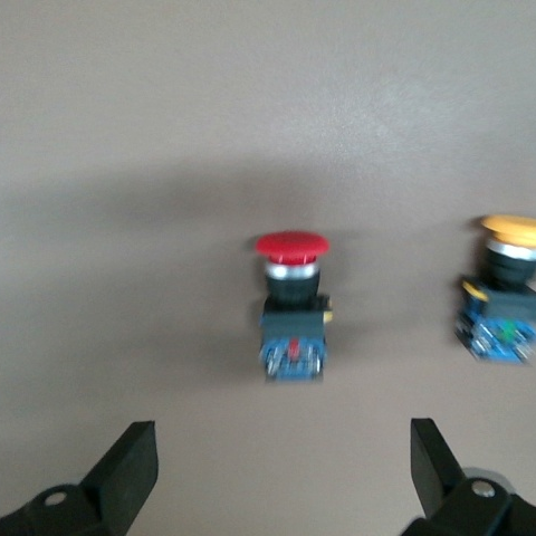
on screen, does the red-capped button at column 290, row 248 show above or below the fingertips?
above
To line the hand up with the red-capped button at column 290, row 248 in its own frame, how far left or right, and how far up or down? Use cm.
0.1 cm right; 6.4 cm up
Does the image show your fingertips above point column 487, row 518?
yes
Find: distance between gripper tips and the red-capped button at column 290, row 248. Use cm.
9.0 cm
